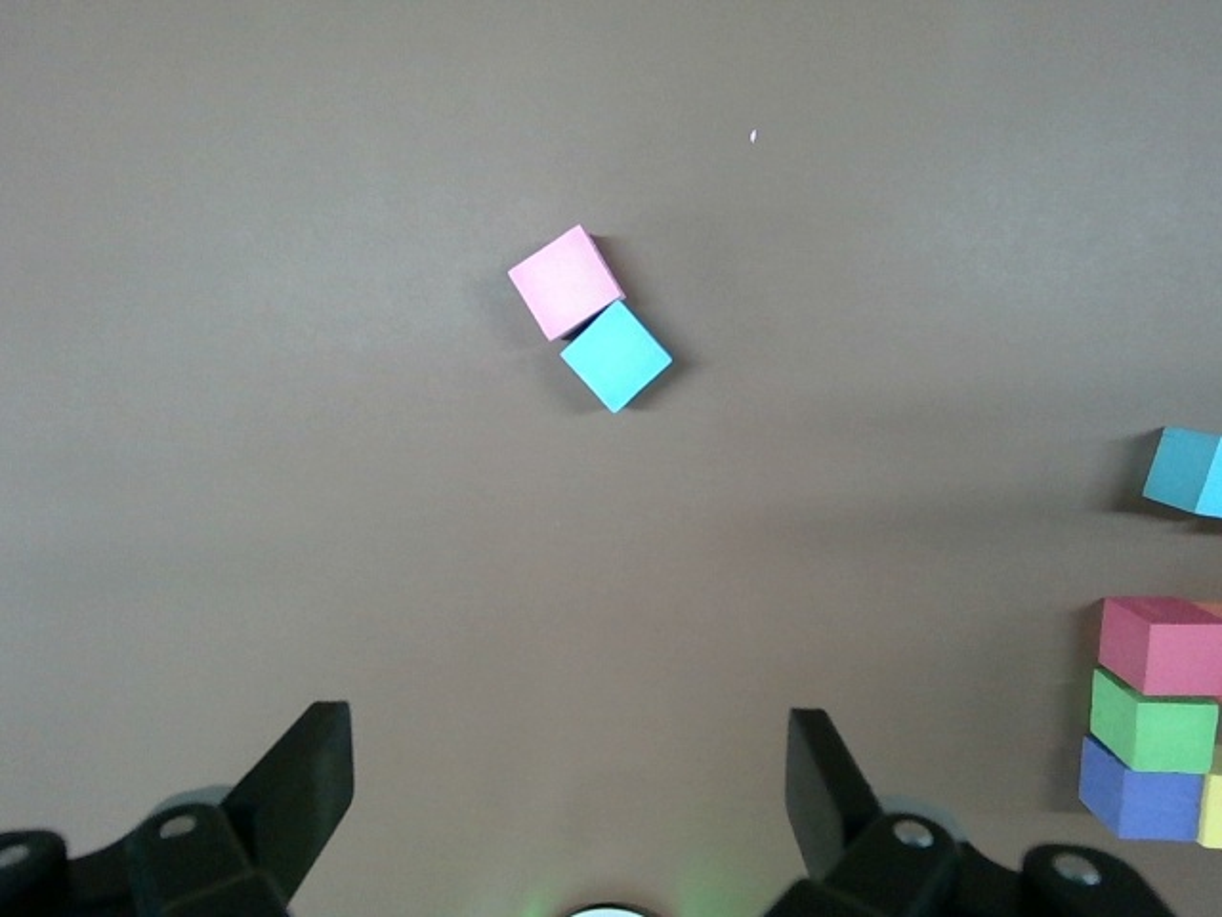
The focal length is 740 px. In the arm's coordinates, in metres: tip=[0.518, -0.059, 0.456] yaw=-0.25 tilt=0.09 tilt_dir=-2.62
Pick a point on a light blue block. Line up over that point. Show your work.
Light blue block: pixel (617, 358)
Going straight down, the gripper lands at: (641, 457)
Error right in the image ≈ -0.014 m
Error up in the image ≈ 0.082 m
Image right, in the arm's axes = (cos(yaw), sin(yaw)) = (cos(-0.25), sin(-0.25)) = (0.969, -0.247)
Image up, in the arm's axes = (-sin(yaw), cos(yaw)) = (0.247, 0.969)
Move = error right × image right + error up × image up = -0.014 × (0.969, -0.247) + 0.082 × (0.247, 0.969) = (0.007, 0.083) m
Goal = tip + move = (0.518, -0.059) + (0.007, 0.083) = (0.525, 0.024) m
Length of the move = √(0.007² + 0.083²) = 0.083 m
Lined up before moving (within 0.02 m)? 0.083 ≥ 0.02, so no
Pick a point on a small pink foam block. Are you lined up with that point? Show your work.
Small pink foam block: pixel (566, 285)
Going straight down, the gripper lands at: (641, 457)
Error right in the image ≈ -0.050 m
Error up in the image ≈ 0.136 m
Image right, in the arm's axes = (cos(yaw), sin(yaw)) = (cos(-0.25), sin(-0.25)) = (0.969, -0.247)
Image up, in the arm's axes = (-sin(yaw), cos(yaw)) = (0.247, 0.969)
Move = error right × image right + error up × image up = -0.050 × (0.969, -0.247) + 0.136 × (0.247, 0.969) = (-0.015, 0.144) m
Goal = tip + move = (0.518, -0.059) + (-0.015, 0.144) = (0.503, 0.085) m
Length of the move = √((-0.015)² + 0.144²) = 0.145 m
Lined up (within 0.02 m)? 0.145 ≥ 0.02, so no
